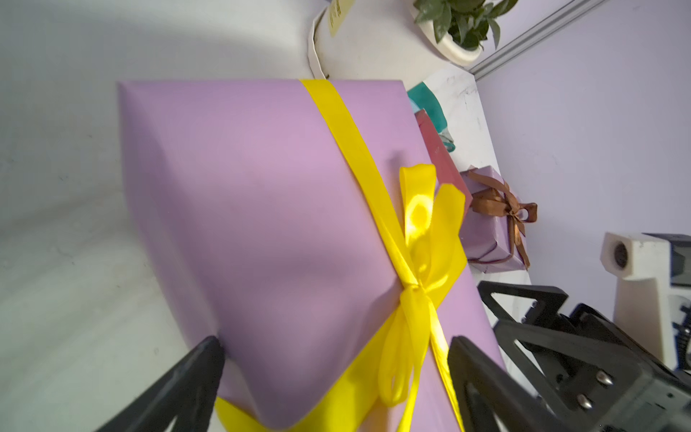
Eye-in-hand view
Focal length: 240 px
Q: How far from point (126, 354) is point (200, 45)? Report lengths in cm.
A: About 24.6 centimeters
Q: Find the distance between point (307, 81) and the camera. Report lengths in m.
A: About 0.124 meters
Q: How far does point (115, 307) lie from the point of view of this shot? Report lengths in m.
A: About 0.161 meters
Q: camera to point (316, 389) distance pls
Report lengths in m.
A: About 0.089 meters
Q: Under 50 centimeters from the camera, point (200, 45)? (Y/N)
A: Y
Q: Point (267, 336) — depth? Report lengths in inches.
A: About 3.4 inches
